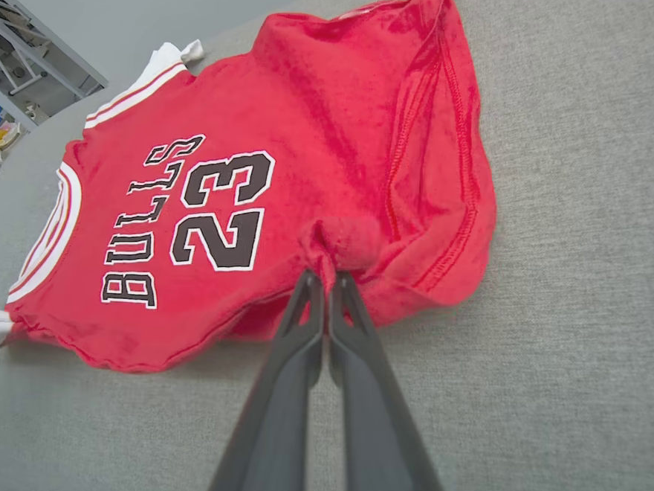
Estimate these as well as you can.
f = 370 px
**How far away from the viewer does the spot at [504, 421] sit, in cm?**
around 15.7 cm

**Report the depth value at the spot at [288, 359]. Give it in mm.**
around 74 mm

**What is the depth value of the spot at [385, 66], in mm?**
around 255 mm

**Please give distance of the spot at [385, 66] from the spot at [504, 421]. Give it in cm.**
around 22.5 cm

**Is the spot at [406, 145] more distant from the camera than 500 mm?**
no

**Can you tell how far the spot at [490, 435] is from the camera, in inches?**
around 6.2 in

